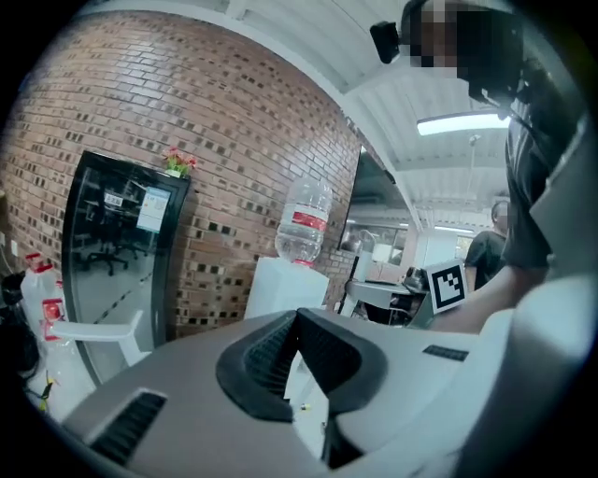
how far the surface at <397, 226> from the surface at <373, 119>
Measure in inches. 66.3 inches
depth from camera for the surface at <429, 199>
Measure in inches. 123.5 inches
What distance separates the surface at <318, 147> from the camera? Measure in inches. 43.9 inches
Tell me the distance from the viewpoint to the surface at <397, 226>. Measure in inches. 54.1 inches
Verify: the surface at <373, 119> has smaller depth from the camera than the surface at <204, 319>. nope
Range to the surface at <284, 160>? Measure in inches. 37.4 inches
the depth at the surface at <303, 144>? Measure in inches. 40.2 inches
